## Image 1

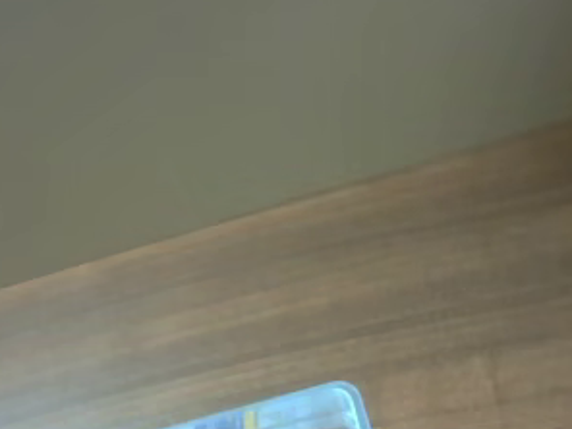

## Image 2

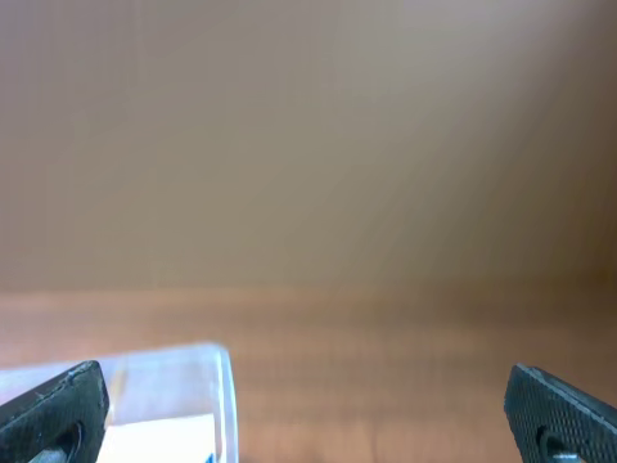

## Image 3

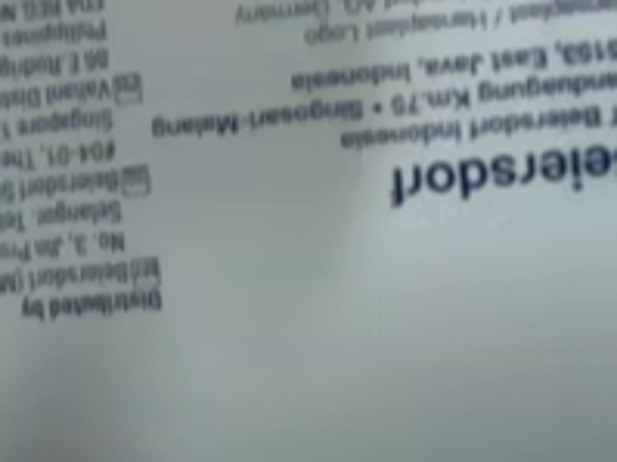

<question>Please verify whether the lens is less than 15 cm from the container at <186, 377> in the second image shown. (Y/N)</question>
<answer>N</answer>
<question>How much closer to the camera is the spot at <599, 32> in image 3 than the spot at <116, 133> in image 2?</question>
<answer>51.3 cm</answer>
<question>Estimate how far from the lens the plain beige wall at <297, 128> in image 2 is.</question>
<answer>around 57.5 cm</answer>
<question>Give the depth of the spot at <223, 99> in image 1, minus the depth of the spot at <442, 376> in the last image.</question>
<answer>63.4 cm</answer>
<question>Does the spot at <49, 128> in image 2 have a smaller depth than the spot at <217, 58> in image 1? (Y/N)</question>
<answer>Y</answer>
